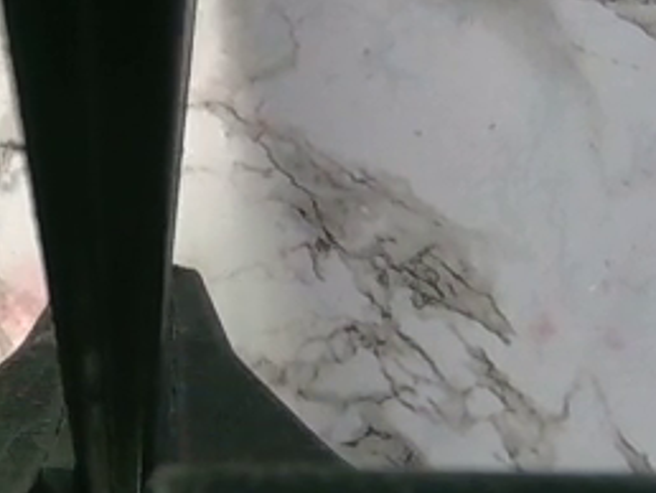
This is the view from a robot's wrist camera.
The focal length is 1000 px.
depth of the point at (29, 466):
8 cm
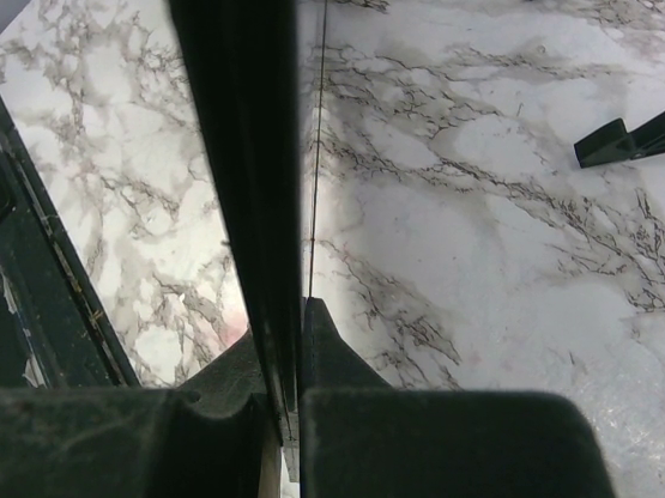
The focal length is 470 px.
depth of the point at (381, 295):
33 cm
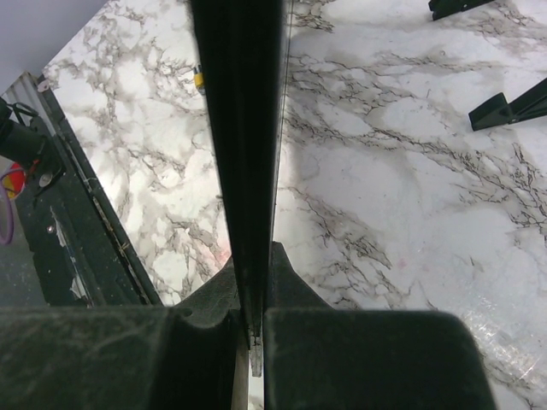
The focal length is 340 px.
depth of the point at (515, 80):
31 cm
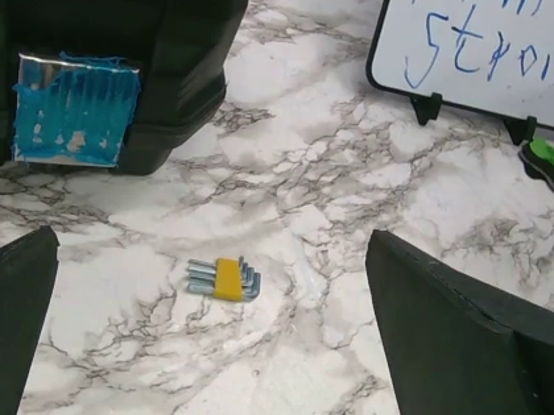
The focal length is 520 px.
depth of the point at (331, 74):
59 cm
